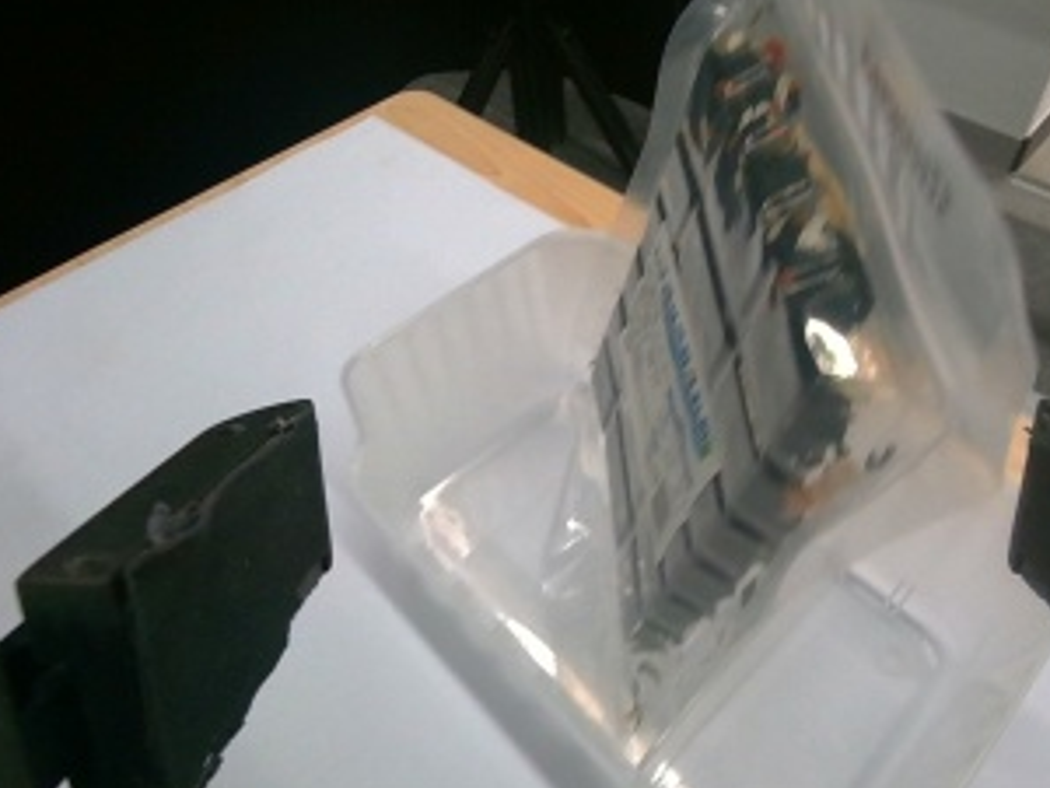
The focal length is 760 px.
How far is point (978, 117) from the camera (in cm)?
153.0
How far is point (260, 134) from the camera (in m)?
1.357
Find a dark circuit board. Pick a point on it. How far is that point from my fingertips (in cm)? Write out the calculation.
Where the fingertips would meet: pixel (664, 432), depth ~ 11.2 cm
Dark circuit board: pixel (771, 320), depth ~ 17.1 cm
Ahead = object depth - fingertip depth = 17.1 - 11.2 = 5.9 cm
Right of the fingertips ~ 2.9 cm
Down from the fingertips ~ -2.2 cm
Straight-line distance = sqrt(ahead**2 + right**2 + down**2) = sqrt(5.9**2 + 2.9**2 + (-2.2)**2) = 6.9 cm
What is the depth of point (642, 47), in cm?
138.6
